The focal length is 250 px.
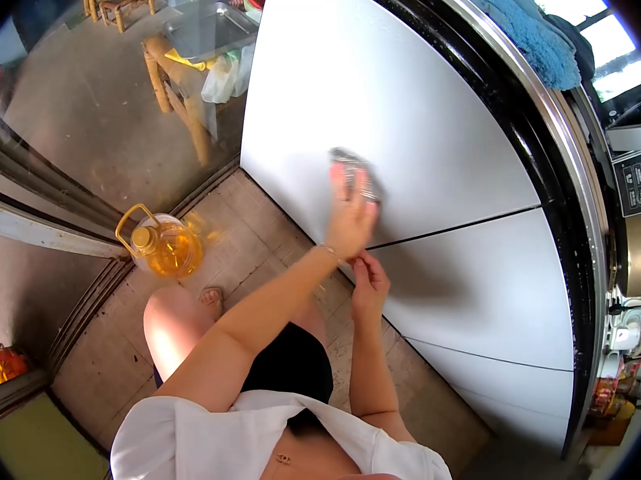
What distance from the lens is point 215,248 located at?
0.762 metres

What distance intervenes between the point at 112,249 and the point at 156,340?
0.382 meters

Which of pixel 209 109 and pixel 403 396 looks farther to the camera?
pixel 403 396

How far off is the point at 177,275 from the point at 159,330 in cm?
44.4

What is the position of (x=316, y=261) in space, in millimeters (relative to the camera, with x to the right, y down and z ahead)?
(-6, 30, 354)

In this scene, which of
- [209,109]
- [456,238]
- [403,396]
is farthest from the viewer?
[403,396]

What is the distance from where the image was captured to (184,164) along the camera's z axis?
0.770 metres

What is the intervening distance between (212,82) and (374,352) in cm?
65.6

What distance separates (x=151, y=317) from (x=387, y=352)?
85.3 centimetres

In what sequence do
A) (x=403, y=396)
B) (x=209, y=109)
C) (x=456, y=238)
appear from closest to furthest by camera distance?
(x=456, y=238), (x=209, y=109), (x=403, y=396)

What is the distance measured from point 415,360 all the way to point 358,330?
79.3 cm

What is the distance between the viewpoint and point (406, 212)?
0.352m

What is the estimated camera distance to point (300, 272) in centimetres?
34.5

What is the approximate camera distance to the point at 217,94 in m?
0.467

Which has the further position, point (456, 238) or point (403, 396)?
point (403, 396)

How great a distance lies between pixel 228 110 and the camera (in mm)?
609

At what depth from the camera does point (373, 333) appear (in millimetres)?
362

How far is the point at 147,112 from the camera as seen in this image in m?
0.740

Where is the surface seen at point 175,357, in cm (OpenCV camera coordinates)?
(-21.9, 17.8, 29.6)

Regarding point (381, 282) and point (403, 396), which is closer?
point (381, 282)

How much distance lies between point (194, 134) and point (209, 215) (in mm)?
278

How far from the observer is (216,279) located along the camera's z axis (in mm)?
736

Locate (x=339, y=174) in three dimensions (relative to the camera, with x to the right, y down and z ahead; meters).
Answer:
(0.031, -0.105, 0.384)
